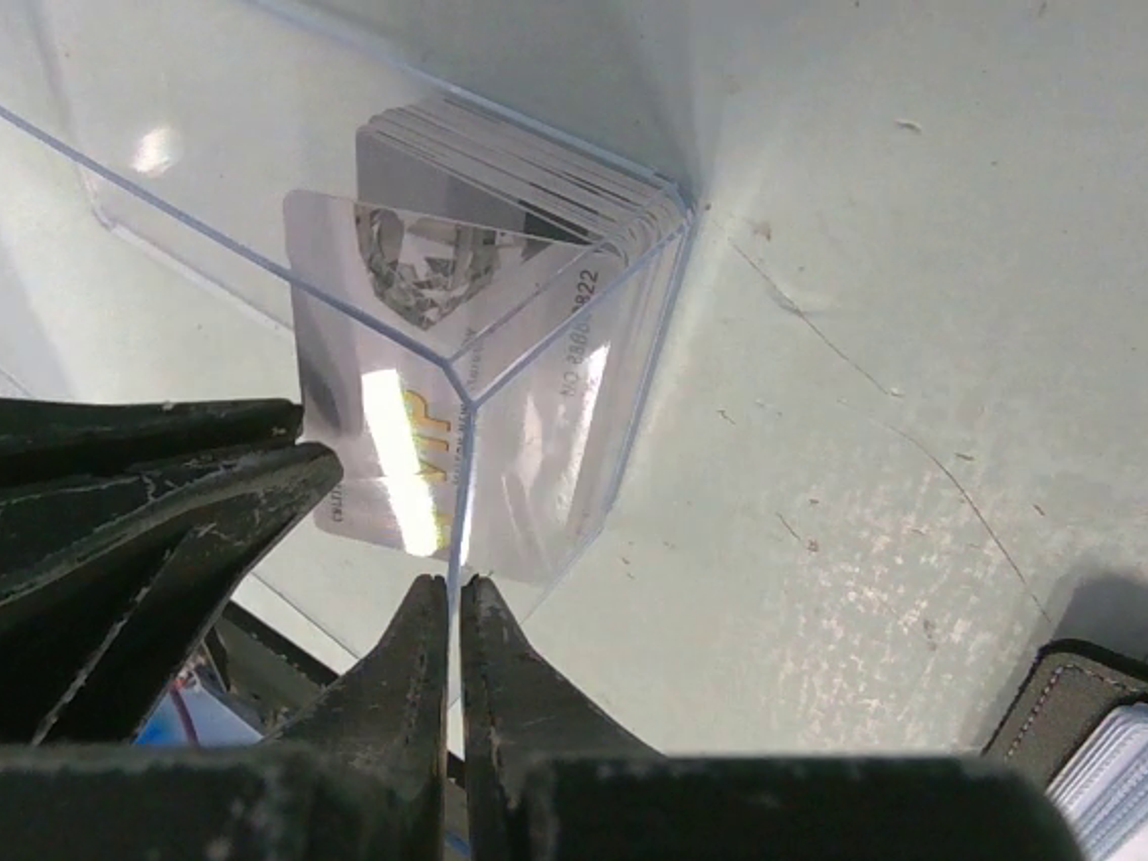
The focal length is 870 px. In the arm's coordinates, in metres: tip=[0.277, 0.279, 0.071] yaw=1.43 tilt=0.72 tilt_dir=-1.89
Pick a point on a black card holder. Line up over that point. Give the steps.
Black card holder: pixel (1086, 682)
Where the gripper would land: (579, 478)
Error right in the image ≈ 0.088 m
Error up in the image ≈ -0.002 m
Image right, in the arm's axes = (cos(yaw), sin(yaw)) = (cos(1.43), sin(1.43)) = (0.140, 0.990)
Image up, in the arm's axes = (-sin(yaw), cos(yaw)) = (-0.990, 0.140)
Move = error right * image right + error up * image up = 0.088 * (0.140, 0.990) + (-0.002) * (-0.990, 0.140) = (0.014, 0.087) m
New position = tip + move = (0.277, 0.279) + (0.014, 0.087) = (0.291, 0.366) m
Distance to move = sqrt(0.014^2 + 0.087^2) = 0.088 m
Lined up before moving (within 0.02 m)? 0.088 >= 0.02, so no
